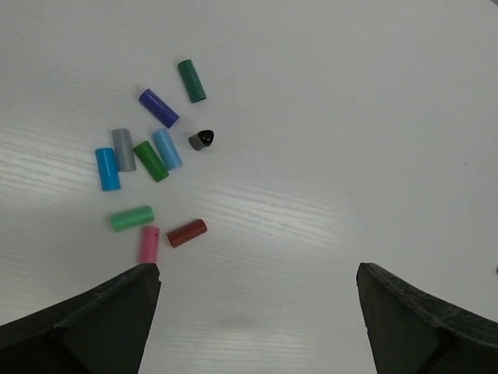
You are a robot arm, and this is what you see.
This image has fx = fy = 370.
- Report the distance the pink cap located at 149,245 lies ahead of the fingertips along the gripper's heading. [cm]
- approximately 8.5 cm
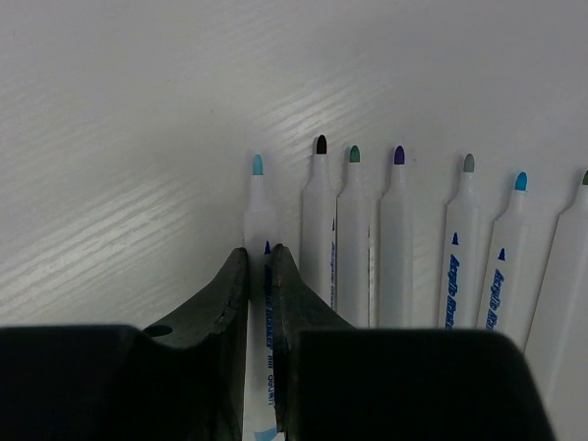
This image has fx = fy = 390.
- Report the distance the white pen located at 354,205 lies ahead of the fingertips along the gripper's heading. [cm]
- approximately 1.7 cm
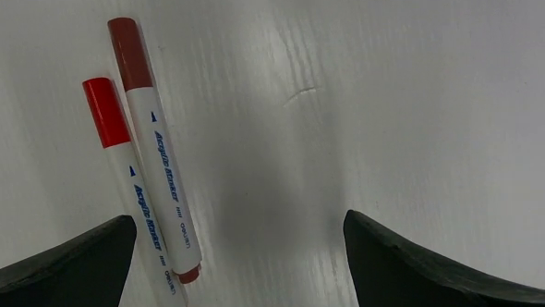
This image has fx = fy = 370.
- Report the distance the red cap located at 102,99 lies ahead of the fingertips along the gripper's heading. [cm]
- approximately 5.2 cm
